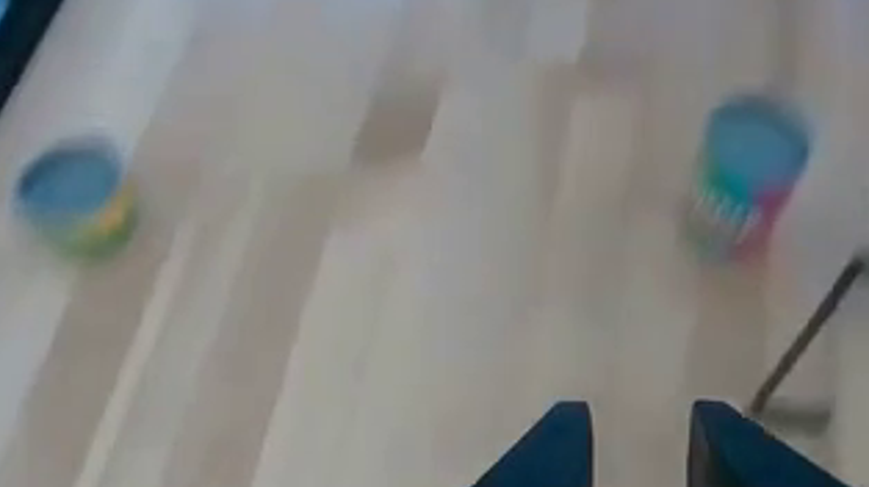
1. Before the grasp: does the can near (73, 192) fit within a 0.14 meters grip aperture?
yes
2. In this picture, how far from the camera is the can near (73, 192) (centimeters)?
It's 54.5 centimeters away.
